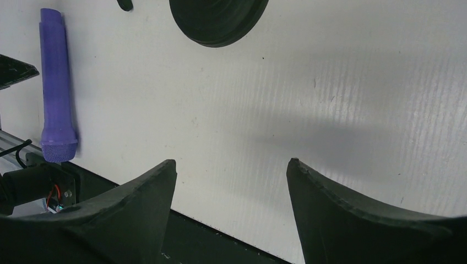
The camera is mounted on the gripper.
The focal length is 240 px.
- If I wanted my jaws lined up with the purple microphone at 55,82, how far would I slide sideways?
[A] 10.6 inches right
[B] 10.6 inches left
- B
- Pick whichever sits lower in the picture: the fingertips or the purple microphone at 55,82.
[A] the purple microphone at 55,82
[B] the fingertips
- B
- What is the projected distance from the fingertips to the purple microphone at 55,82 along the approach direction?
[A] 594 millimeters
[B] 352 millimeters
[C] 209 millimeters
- C
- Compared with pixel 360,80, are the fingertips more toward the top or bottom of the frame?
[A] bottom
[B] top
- A
